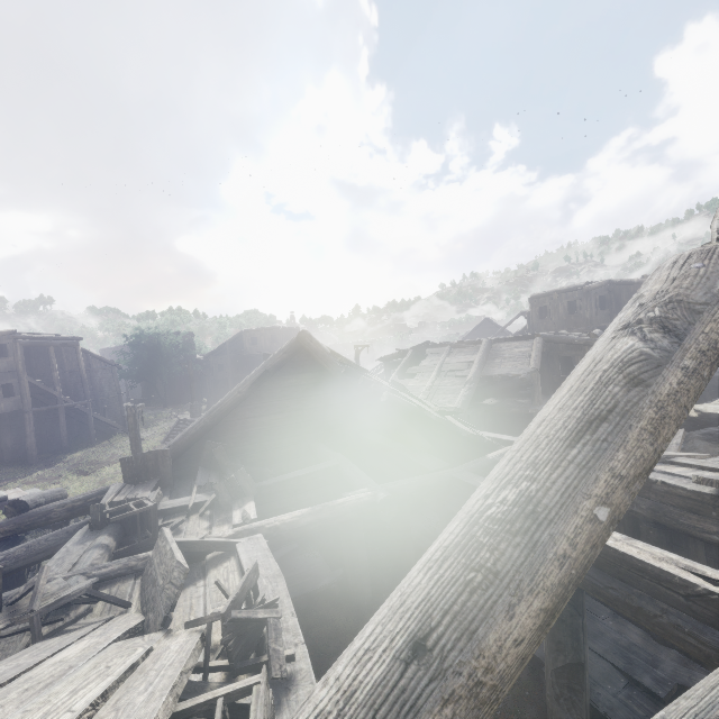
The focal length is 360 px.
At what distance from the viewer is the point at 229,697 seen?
2125mm

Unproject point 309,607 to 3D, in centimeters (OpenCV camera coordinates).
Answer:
(-120, 594, 862)

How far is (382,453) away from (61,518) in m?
7.55

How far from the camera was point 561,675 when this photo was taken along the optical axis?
5234 millimetres

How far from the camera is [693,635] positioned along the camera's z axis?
11.6 feet

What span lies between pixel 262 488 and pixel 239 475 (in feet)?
2.32

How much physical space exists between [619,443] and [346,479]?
6708 millimetres

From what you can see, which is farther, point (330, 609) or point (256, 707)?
point (330, 609)

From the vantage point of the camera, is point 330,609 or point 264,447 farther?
point 264,447

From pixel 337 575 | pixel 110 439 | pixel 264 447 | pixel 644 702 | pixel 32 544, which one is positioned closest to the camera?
pixel 644 702

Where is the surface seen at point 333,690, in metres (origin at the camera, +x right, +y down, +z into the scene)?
(-0.09, 1.07, 1.16)

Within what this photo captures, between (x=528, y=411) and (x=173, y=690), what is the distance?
16.3 meters

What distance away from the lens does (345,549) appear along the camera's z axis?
27.5 ft

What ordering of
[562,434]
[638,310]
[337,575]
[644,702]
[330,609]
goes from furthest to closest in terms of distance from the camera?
[337,575]
[330,609]
[644,702]
[638,310]
[562,434]

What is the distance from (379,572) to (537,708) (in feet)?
15.0

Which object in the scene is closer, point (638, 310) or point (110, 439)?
point (638, 310)

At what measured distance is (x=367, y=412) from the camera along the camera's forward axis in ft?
36.9

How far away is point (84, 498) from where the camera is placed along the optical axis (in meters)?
8.26

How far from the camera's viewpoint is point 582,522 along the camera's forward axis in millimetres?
1259

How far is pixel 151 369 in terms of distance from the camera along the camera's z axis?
47.6 metres

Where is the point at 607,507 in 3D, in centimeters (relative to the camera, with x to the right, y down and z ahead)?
(88, 53, 128)

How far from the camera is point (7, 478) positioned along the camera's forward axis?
2333cm

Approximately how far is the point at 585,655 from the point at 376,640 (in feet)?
19.6
